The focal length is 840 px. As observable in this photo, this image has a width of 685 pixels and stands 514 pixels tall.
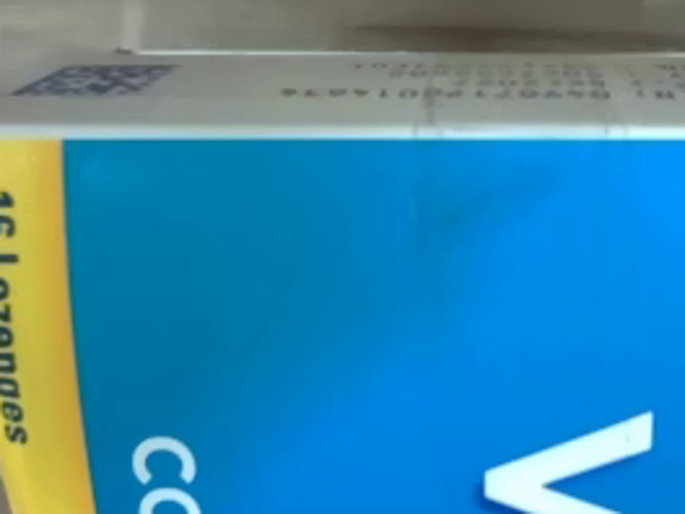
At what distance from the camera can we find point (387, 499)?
0.211ft

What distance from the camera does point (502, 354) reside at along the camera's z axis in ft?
0.193

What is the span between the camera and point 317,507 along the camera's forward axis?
0.065 m

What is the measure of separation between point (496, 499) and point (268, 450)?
0.056 ft

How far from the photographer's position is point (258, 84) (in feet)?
0.220

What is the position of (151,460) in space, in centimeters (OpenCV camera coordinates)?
(-1.3, 1.5, 6.6)

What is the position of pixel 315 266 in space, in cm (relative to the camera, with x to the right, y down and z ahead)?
(-0.2, 0.1, 5.9)

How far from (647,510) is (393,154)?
0.107ft

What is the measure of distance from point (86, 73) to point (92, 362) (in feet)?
0.077

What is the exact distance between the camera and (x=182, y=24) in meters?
0.225

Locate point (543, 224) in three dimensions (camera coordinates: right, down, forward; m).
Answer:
(0.013, -0.002, 0.055)

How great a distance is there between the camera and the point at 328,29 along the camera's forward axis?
0.700ft

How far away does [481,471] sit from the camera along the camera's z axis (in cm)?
6.2

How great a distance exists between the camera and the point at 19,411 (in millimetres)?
67

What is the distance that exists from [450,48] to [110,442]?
0.516 ft

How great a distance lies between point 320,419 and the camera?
6.3 centimetres

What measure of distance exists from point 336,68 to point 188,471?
3.3 cm
